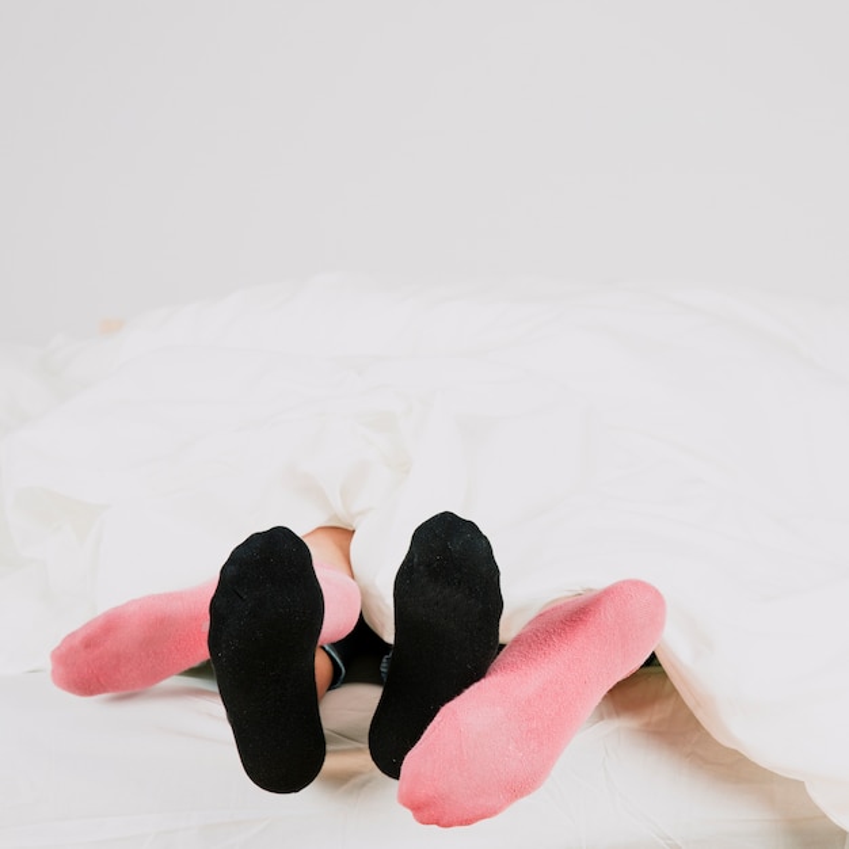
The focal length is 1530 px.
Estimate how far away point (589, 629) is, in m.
1.150
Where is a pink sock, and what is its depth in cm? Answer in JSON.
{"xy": [170, 636], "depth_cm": 122.4}
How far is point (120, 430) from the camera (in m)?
1.529
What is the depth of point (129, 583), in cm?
135.4
